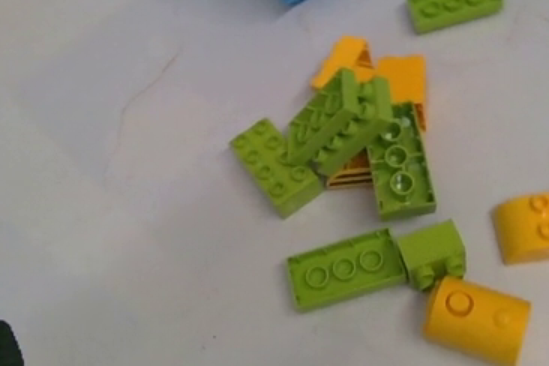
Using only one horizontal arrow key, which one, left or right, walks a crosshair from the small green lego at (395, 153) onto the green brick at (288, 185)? left
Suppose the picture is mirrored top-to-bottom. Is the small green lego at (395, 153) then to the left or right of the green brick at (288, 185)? right
